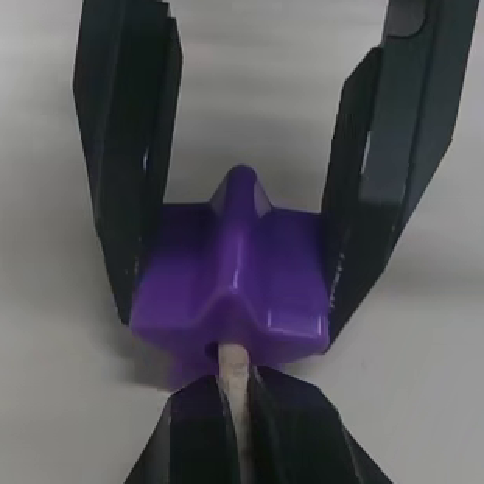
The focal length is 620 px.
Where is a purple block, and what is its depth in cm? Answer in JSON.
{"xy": [232, 276], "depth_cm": 9.4}
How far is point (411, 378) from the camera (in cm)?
11.7
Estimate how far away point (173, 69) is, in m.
0.098
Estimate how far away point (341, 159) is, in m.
0.103
